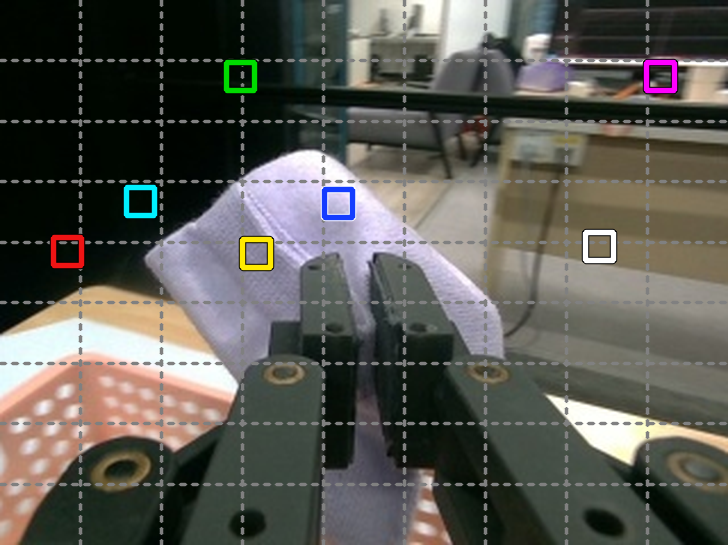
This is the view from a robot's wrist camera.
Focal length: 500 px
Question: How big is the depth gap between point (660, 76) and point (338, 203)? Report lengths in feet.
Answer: 4.4 ft

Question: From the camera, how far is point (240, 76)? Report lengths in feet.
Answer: 4.0 ft

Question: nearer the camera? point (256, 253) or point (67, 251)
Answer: point (256, 253)

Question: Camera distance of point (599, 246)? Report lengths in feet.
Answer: 4.5 ft

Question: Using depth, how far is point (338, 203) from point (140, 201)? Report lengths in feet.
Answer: 4.5 ft

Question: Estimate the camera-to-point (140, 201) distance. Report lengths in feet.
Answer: 4.5 ft

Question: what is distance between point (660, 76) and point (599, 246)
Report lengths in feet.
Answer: 1.8 ft

